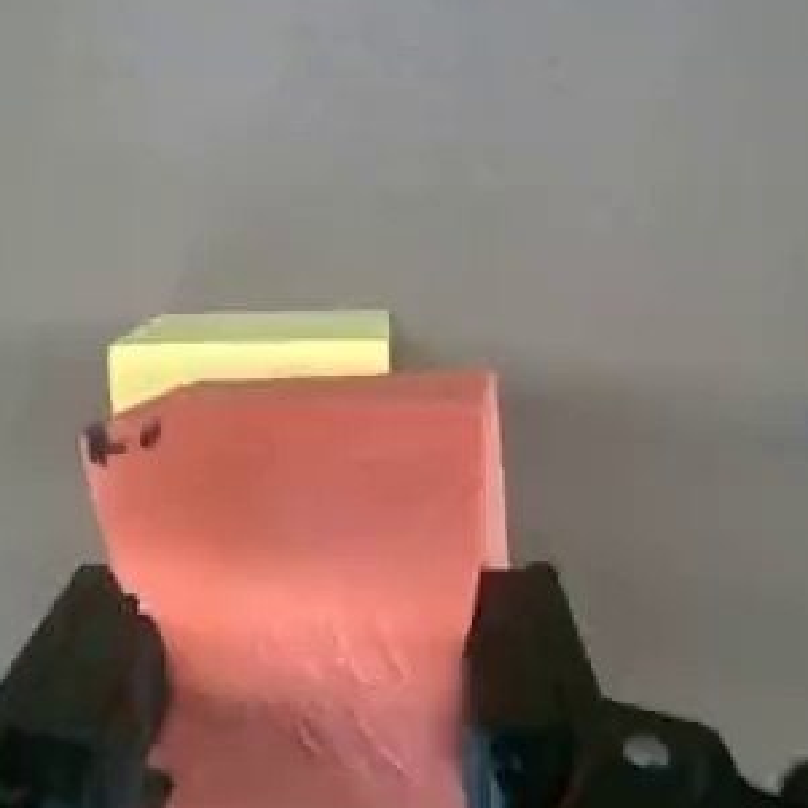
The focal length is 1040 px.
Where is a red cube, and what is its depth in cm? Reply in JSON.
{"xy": [296, 551], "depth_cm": 12.1}
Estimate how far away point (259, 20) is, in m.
0.274
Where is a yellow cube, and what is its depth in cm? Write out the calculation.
Position in the image: (250, 339)
Edge pixels: (109, 370), (391, 326)
Span in the image = √((391 - 109)² + (370 - 326)²) = 285 px
Actual span ≈ 6.9 cm
Distance from the camera = focal length · actual span / span in the image = 1040 · 6.9 / 285 = 25.2 cm
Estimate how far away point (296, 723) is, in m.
0.121
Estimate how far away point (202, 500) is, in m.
0.125
